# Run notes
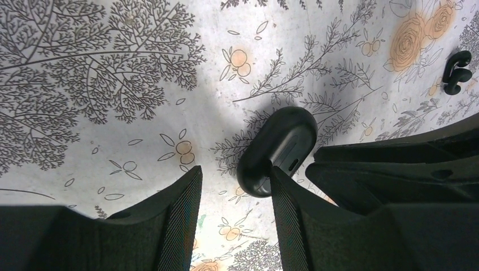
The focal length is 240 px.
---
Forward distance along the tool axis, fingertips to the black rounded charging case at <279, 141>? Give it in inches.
0.6 in

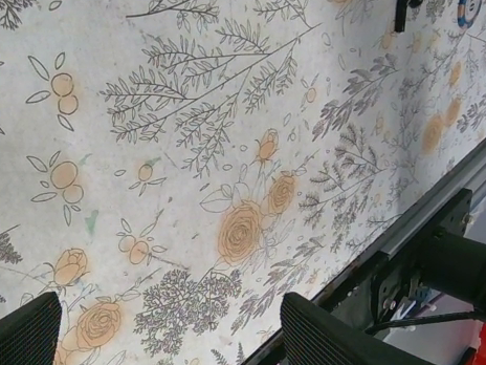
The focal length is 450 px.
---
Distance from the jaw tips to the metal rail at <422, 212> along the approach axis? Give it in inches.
9.5 in

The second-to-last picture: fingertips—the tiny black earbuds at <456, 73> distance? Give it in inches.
9.5 in

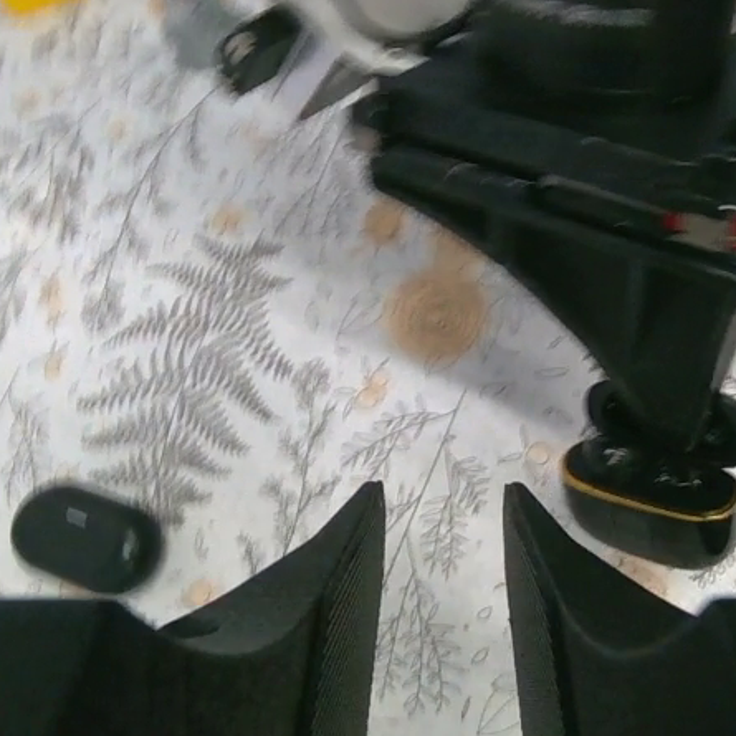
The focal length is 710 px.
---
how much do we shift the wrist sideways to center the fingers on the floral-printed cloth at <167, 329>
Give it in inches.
Left 5.3 in

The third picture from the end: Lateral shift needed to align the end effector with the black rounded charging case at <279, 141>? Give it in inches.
Right 1.0 in

